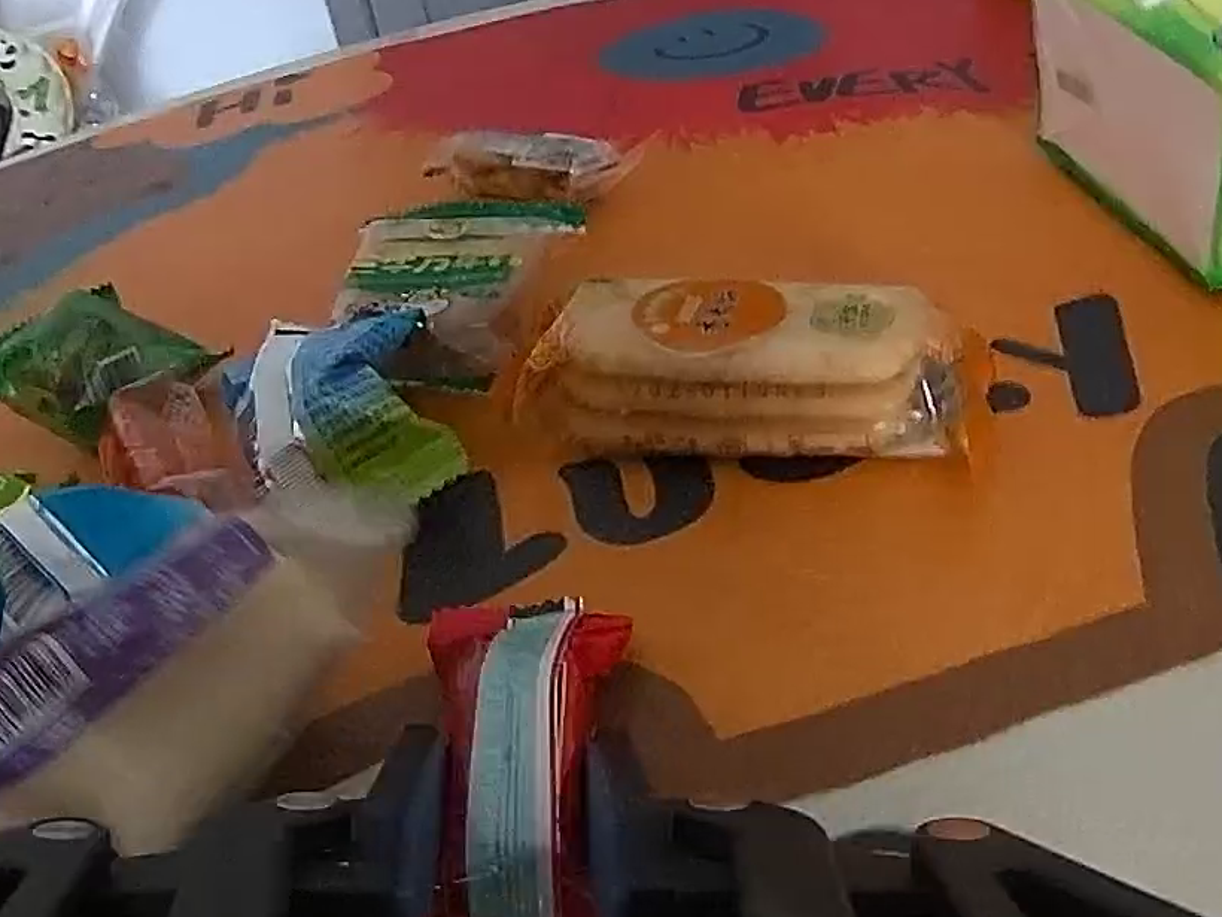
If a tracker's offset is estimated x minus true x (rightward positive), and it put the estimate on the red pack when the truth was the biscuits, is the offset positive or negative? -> negative
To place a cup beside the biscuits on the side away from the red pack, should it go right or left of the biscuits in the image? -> right
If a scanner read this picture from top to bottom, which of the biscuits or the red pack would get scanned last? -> the red pack
